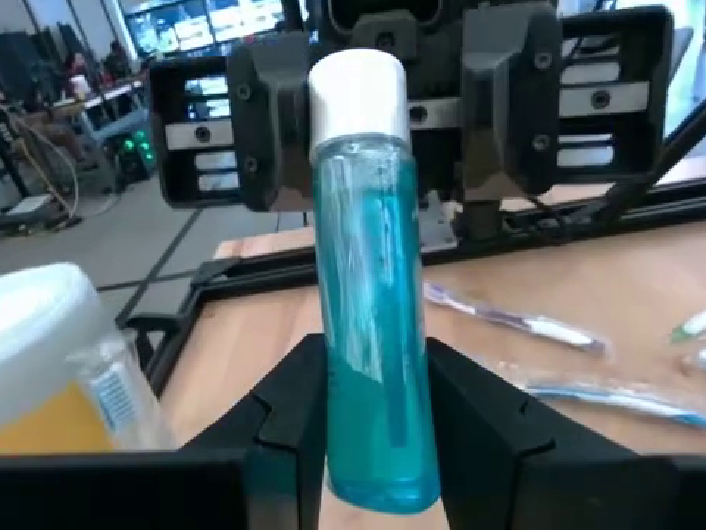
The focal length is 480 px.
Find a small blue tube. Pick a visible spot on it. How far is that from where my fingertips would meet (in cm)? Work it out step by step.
Where the fingertips would meet: pixel (373, 353), depth ≈ 11.0 cm
Small blue tube: pixel (368, 296), depth ≈ 9.4 cm
Forward = object depth - fingertip depth = 9.4 - 11.0 = -1.6 cm
Right of the fingertips ≈ -0.2 cm
Down from the fingertips ≈ -1.4 cm
Distance = sqrt(forward^2 + right^2 + down^2) = sqrt((-1.6)^2 + (-0.2)^2 + (-1.4)^2) = 2.1 cm
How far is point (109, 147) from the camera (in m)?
4.322
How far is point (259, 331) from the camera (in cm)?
53.8
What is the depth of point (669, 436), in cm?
32.3
